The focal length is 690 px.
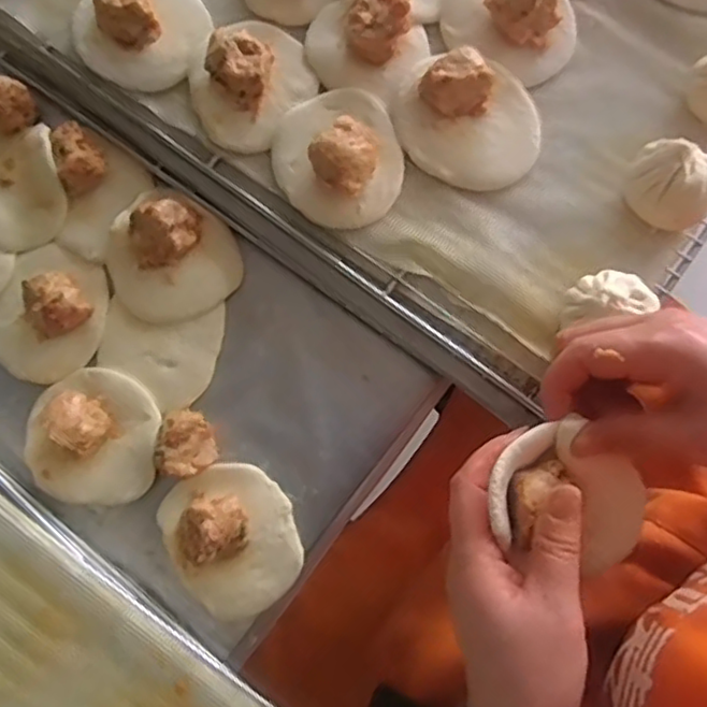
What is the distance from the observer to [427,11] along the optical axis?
1.570 ft

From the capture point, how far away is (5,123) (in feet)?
1.586

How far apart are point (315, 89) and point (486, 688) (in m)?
0.376

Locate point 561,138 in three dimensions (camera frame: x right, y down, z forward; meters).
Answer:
(0.142, -0.147, 0.470)

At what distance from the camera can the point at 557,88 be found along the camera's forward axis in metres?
0.472

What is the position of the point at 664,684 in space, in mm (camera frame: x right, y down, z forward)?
(124, 132, 273)

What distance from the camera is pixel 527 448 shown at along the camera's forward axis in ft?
1.088

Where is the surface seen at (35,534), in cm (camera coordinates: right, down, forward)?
(-18.5, 10.6, 40.2)

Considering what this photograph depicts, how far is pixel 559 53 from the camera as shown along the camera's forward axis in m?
0.472

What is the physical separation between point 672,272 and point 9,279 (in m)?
0.455

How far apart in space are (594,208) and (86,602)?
401mm

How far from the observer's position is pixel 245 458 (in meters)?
0.460

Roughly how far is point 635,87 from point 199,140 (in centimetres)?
30.0

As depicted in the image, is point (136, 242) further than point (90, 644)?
Yes

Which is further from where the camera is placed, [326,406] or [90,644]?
[326,406]

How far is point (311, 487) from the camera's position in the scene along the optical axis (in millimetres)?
458

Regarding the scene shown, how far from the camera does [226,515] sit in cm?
42.7

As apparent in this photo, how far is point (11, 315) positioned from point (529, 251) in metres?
0.356

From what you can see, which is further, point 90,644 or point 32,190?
point 32,190

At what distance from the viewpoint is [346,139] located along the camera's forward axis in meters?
0.425

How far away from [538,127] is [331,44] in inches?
5.97
